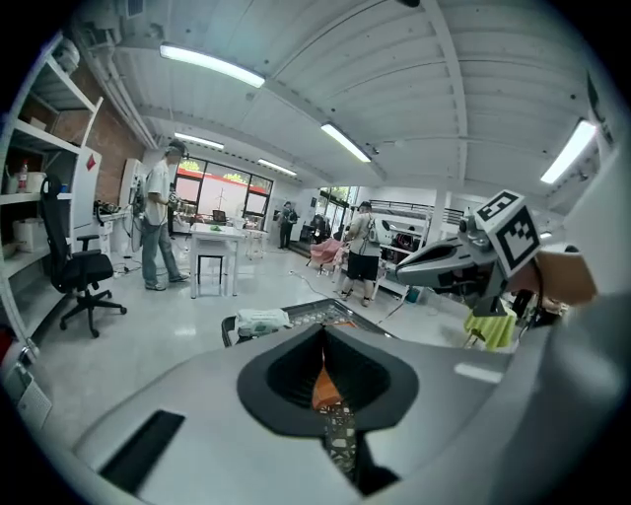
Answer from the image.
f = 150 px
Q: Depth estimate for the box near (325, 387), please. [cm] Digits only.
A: 31.5
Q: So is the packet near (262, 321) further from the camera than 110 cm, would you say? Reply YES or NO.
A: NO
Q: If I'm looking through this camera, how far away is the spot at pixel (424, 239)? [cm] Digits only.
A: 270.7
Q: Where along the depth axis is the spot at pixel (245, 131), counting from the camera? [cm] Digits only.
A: 269.5
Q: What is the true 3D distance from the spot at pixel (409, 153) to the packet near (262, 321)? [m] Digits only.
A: 3.466
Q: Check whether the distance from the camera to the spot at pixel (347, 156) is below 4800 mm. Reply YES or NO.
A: YES
